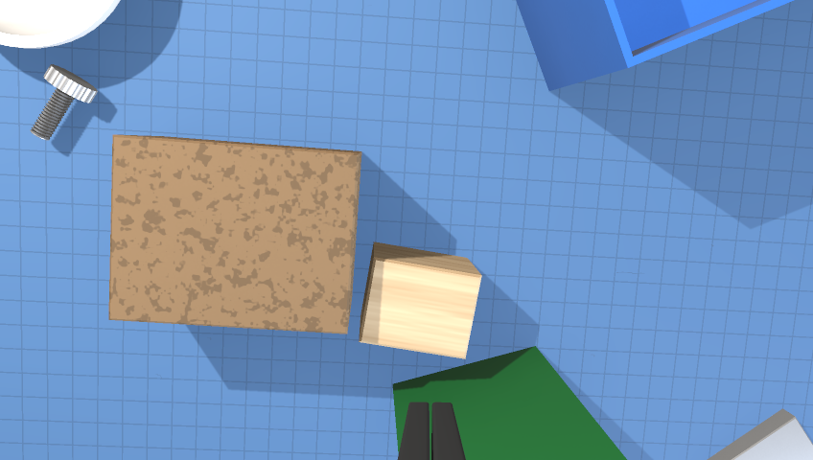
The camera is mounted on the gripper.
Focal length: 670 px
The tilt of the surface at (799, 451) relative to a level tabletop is 0 degrees.
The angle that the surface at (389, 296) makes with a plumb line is 90 degrees.
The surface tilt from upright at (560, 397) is 0 degrees.
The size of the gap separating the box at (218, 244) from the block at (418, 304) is 0.005 m.
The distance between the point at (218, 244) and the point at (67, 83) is 0.095 m.
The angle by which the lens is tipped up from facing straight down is 8 degrees.
